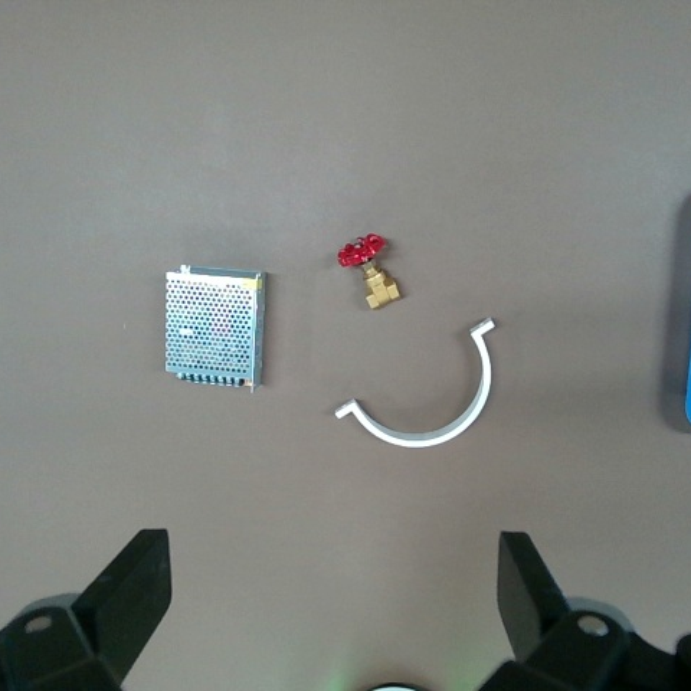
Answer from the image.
Wrist image vertical direction from the gripper axis for the red-handled brass valve: up
fingertips to the red-handled brass valve along approach axis (centimeters): 41.5
